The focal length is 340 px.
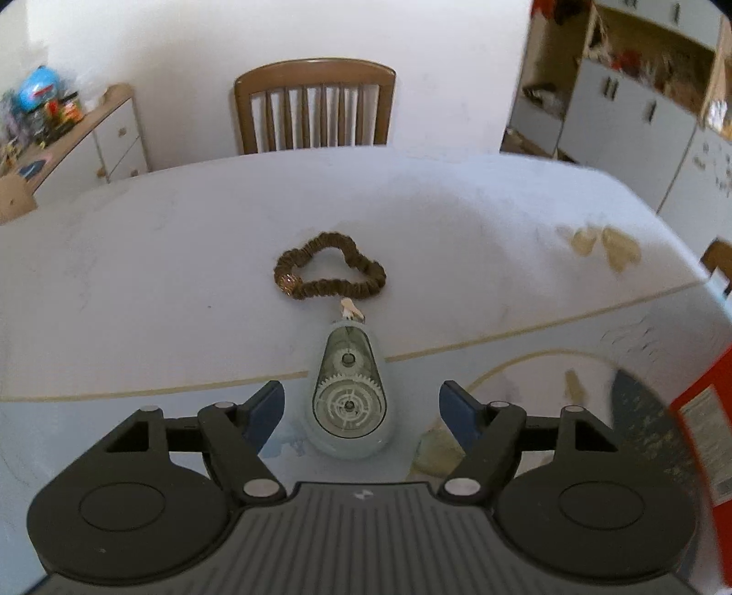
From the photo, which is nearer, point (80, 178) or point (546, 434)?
point (546, 434)

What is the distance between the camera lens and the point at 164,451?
67 mm

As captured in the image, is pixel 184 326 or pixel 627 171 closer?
pixel 184 326

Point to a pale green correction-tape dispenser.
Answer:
(348, 398)

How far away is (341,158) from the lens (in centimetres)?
38.6

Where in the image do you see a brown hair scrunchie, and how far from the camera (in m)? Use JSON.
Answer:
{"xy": [330, 270], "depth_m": 0.261}

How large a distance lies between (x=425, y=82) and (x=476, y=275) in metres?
0.988

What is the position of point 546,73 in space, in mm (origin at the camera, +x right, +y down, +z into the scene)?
(1592, -2020, 2155)

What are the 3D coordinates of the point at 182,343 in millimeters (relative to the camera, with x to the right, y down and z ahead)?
(-122, 25, 209)

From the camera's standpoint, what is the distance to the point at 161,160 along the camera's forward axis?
2.951 ft

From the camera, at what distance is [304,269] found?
261 millimetres

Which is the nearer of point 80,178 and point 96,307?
point 96,307

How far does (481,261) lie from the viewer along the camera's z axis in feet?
0.924

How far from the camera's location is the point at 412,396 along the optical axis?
0.648 ft

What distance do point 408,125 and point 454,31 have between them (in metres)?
0.384

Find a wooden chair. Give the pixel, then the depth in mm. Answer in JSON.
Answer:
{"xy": [315, 75], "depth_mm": 795}

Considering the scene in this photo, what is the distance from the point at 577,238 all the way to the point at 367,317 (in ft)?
0.802

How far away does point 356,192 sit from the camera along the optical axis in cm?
33.7

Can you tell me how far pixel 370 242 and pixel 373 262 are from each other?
38 mm

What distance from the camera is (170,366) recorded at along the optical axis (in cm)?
19.8
